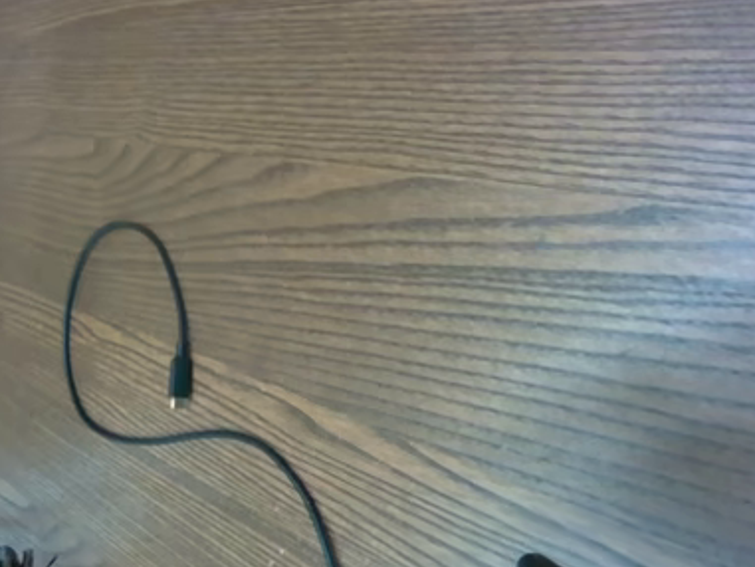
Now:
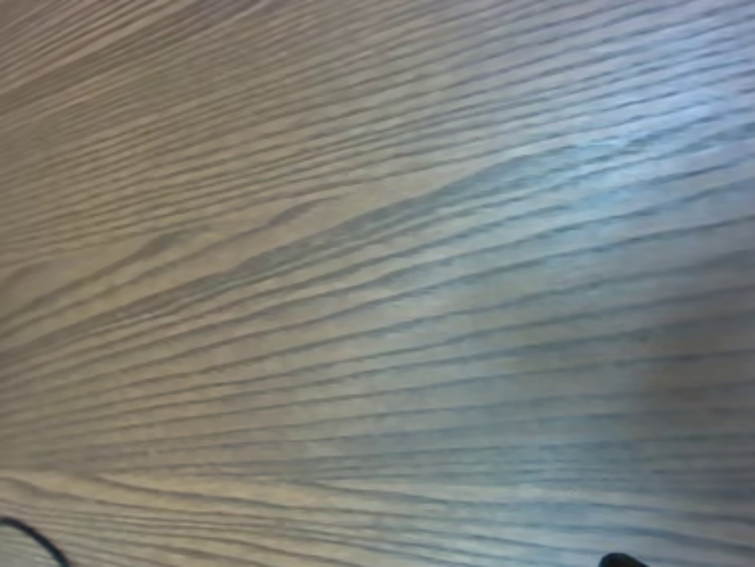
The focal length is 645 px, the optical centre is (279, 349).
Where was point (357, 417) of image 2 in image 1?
out of view
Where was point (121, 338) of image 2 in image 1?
[526, 306]
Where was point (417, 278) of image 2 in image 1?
out of view
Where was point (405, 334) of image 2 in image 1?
out of view
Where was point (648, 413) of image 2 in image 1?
out of view
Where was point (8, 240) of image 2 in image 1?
[408, 142]
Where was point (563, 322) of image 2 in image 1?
out of view
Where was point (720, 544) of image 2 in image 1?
out of view
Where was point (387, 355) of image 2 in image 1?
out of view
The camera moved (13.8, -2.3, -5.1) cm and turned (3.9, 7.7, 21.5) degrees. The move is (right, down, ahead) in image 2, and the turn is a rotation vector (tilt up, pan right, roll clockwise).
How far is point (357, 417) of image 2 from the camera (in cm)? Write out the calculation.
Match in image 1: out of view, so can't triangulate
Estimated depth ≈ 27.2 cm
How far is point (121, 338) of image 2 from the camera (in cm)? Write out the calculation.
Match in image 1: (526, 306)
Lens distortion: small
Without the rotation = (526, 306) rotated by (-3.9, -7.7, -21.5) degrees = (409, 282)
Disparity in x = 409 − 121 = 288 px
Pixels from centre = 409 − 279 = 130 px
Depth = (focal length × move right − pixels from centre × move ahead) / disparity = (645 × 13.8 − 130 × (-5.1)) / 288 = (8901 − (-663)) / 288 = 9564 / 288 = 33.2 cm
